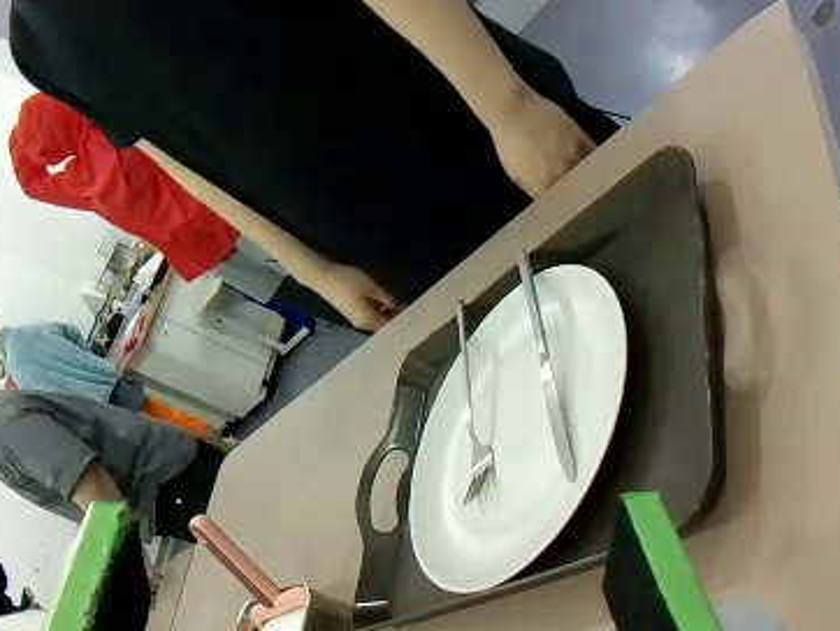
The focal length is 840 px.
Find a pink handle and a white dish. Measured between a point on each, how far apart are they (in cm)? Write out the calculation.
Pink handle: at (203, 527), depth ≈ 74.6 cm
White dish: at (472, 546), depth ≈ 58.4 cm
Gap in the image plane ≈ 23.6 cm
Depth gap = 74.6 - 58.4 = 16.2 cm
Distance = √(gap in the image plane² + depth gap²) = √(23.6² + 16.2²) = 28.6 cm
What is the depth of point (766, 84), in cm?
54.1
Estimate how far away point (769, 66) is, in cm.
54.8
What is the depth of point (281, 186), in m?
0.921
